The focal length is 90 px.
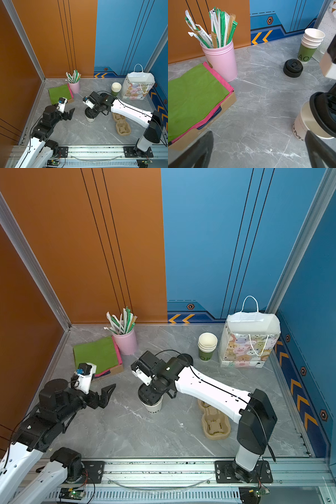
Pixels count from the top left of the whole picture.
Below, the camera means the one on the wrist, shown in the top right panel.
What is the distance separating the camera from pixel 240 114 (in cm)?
34.0

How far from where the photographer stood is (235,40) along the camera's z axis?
23.19 inches

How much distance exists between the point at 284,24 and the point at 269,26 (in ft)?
0.41

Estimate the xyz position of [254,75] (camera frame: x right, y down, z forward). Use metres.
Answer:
(0.016, -0.038, 0.450)

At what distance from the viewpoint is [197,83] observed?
365mm

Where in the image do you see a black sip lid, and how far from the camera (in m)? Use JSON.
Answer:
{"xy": [332, 113], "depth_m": 0.160}

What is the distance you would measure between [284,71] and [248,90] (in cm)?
20.0

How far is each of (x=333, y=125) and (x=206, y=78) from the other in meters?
0.39

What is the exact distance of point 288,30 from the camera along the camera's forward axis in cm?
68.3

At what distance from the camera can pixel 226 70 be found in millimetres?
385

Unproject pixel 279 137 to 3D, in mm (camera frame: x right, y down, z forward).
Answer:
(87, 158, 291)

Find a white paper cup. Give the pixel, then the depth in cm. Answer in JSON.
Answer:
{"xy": [300, 124], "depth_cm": 23.6}

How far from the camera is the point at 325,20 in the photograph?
40.7 cm

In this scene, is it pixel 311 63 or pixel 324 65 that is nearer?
pixel 324 65

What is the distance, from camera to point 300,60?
19.18 inches

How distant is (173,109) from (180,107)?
0.02 meters

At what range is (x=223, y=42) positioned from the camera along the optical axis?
14.01 inches

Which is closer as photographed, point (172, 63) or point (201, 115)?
point (201, 115)

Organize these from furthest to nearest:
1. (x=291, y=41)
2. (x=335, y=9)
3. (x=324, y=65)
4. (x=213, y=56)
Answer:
(x=291, y=41) > (x=335, y=9) > (x=213, y=56) > (x=324, y=65)
